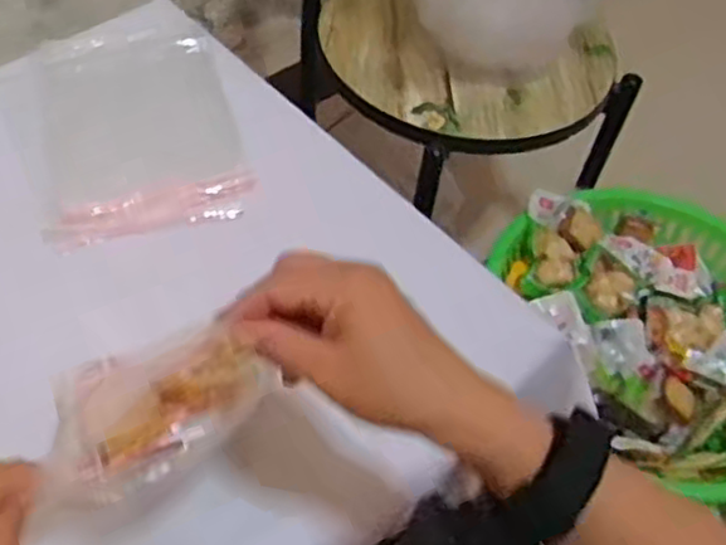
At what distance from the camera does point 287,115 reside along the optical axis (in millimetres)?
784

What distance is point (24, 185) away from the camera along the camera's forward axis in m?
0.684

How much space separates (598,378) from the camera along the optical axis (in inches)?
33.94

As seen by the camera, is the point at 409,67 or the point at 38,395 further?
the point at 409,67

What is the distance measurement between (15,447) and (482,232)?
32.22 inches

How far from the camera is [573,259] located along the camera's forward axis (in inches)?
36.86

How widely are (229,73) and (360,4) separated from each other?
0.868 ft

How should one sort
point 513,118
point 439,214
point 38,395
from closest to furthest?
point 38,395, point 513,118, point 439,214

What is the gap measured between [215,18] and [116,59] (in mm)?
384

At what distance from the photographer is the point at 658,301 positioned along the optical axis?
36.21 inches

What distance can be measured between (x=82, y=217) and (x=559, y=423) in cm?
45.0

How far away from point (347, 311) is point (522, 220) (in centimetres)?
60.3

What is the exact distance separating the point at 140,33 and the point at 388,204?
339mm

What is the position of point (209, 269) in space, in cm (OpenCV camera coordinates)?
(-13.4, -0.6, 69.0)

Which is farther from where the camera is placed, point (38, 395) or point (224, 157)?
point (224, 157)

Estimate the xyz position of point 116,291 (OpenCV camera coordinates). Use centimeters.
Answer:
(-20.8, 1.2, 66.8)

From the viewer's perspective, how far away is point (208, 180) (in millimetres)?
710

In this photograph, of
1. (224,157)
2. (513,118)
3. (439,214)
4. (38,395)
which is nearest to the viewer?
(38,395)

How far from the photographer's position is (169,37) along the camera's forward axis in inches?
32.36

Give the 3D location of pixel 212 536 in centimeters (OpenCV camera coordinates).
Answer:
(-9.9, 16.4, 54.5)

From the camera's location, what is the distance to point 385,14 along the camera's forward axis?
98.5cm

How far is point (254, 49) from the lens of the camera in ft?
4.091
